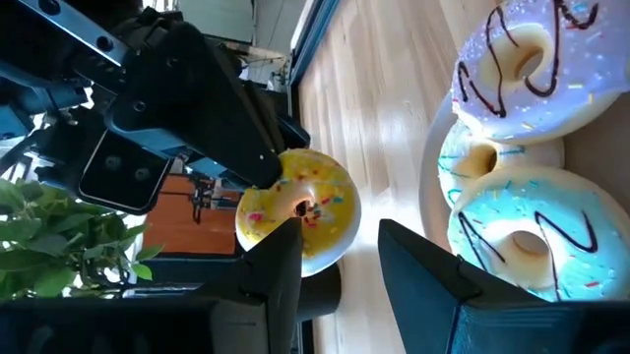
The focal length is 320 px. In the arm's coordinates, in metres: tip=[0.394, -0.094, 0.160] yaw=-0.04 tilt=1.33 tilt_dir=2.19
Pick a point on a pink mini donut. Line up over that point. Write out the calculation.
Pink mini donut: pixel (541, 77)
Where the gripper would land: (563, 265)
Gap right in the picture ≈ 0.036 m (measured in the arm's xy plane; from this camera angle, the point appears left of the landing spot)
Gap up in the picture ≈ 0.078 m
Picture right, in the arm's axes = (cos(yaw), sin(yaw)) = (cos(-0.04), sin(-0.04)) = (0.999, -0.040)
Picture up, in the arm's axes = (-sin(yaw), cos(yaw)) = (0.040, 0.999)
Move = gap right × picture right + gap up × picture up = 0.036 × (0.999, -0.040) + 0.078 × (0.040, 0.999) = (0.039, 0.076) m
New position = tip + move = (0.394, -0.094) + (0.039, 0.076) = (0.433, -0.018) m
Distance to move = √(0.039² + 0.076²) = 0.085 m
Lined up before the move (within 0.02 m)? 0.085 ≥ 0.02, so no
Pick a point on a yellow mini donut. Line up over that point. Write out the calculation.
Yellow mini donut: pixel (313, 195)
Where the gripper would land: (563, 265)
Gap right in the picture ≈ -0.010 m
Gap up in the picture ≈ 0.020 m
Picture right, in the arm's axes = (cos(yaw), sin(yaw)) = (cos(-0.04), sin(-0.04)) = (0.999, -0.040)
Picture up, in the arm's axes = (-sin(yaw), cos(yaw)) = (0.040, 0.999)
Move = gap right × picture right + gap up × picture up = -0.010 × (0.999, -0.040) + 0.020 × (0.040, 0.999) = (-0.009, 0.020) m
New position = tip + move = (0.394, -0.094) + (-0.009, 0.020) = (0.385, -0.074) m
Distance to move = √((-0.009)² + 0.020²) = 0.022 m
Lined up before the move (within 0.02 m)? 0.022 ≥ 0.02, so no
